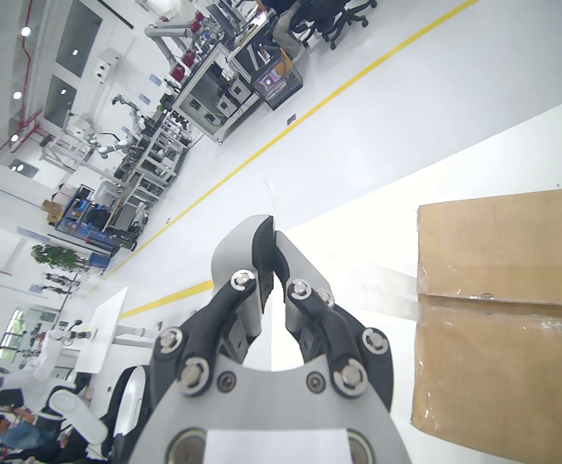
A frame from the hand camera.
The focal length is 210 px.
Q1. How do the spot at pixel <90, 273> and the spot at pixel <375, 67> compare, which is closer to the camera?
[A] the spot at pixel <90, 273>
[B] the spot at pixel <375, 67>
A1. [B] the spot at pixel <375, 67>

Q2. For the log: distance between the spot at pixel <375, 67> and the spot at pixel <409, 430>?
[A] 5.90 meters
[B] 2.29 meters
[C] 3.67 meters
[D] 1.42 meters
A2. [B] 2.29 meters

Q3. Depth reading at the spot at pixel <105, 325>?
[A] 1.50 meters
[B] 2.34 meters
A3. [A] 1.50 meters

Q4. Depth estimate for the spot at pixel <380, 28>, please.
[A] 4.06 meters
[B] 1.87 meters
[C] 0.86 meters
[D] 8.82 meters
A4. [B] 1.87 meters

Q5. is the camera less than 4 meters away from the spot at pixel <200, 226>
[A] Yes
[B] No
A5. [A] Yes

Q6. Which is closer: the spot at pixel <409, 430>, the spot at pixel <185, 290>?
[A] the spot at pixel <185, 290>
[B] the spot at pixel <409, 430>
A6. [B] the spot at pixel <409, 430>

Q7. How far is the spot at pixel <380, 28> away from the spot at pixel <200, 226>?
[A] 1.53 meters
[B] 2.80 meters
[C] 0.83 meters
[D] 0.45 meters
A7. [B] 2.80 meters

